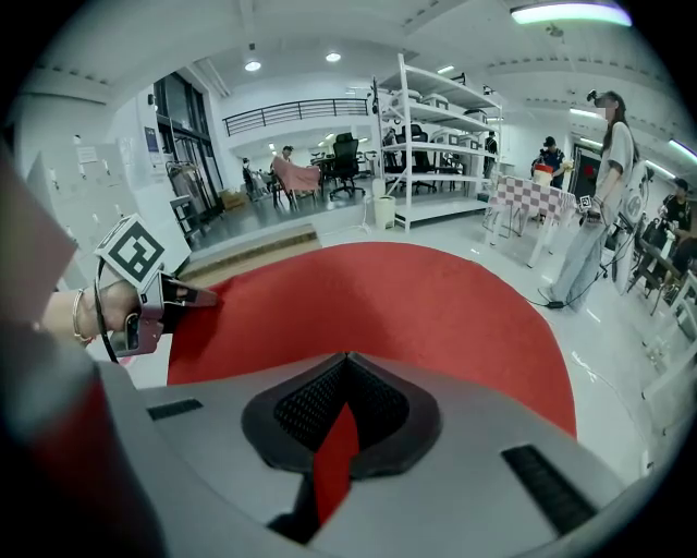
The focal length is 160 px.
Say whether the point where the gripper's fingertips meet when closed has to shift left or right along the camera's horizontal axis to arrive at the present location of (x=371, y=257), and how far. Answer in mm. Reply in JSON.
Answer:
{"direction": "right", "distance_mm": 45}

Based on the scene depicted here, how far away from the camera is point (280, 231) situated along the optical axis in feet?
6.092

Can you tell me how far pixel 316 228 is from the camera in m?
2.025

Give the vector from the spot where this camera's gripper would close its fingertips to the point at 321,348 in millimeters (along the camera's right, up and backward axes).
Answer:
(-23, -22, -55)

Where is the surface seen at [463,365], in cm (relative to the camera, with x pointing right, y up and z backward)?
(10.8, -8.5, -12.7)

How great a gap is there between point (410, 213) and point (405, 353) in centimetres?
188.9

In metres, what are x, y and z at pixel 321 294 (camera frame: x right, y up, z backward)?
(-0.040, -0.026, -0.228)

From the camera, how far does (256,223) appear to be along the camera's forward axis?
2062mm

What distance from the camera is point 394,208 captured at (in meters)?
1.885

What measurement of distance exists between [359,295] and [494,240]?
6.618 ft

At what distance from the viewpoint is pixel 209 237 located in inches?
80.47

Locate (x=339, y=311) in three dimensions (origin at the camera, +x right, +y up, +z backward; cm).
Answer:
(-1.3, -4.3, -20.0)

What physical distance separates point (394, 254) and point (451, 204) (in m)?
2.519

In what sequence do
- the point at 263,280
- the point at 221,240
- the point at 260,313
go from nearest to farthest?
the point at 260,313, the point at 263,280, the point at 221,240

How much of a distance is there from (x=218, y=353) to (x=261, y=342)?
0.062 meters

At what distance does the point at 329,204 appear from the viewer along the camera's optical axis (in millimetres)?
2279

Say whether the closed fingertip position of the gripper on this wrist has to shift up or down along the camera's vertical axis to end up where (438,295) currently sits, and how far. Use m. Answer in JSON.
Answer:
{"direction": "up", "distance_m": 0.028}

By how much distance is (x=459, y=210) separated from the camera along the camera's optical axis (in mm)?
1992

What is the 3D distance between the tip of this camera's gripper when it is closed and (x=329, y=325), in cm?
8.0

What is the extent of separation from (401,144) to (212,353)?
2.048 meters

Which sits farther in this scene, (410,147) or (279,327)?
(410,147)

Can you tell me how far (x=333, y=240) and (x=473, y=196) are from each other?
2.798 meters

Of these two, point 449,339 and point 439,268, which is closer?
point 449,339

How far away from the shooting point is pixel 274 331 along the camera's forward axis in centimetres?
18.4

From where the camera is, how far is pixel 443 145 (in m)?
1.396

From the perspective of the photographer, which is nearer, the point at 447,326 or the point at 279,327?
the point at 447,326

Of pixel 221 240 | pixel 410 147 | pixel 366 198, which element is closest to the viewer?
pixel 410 147
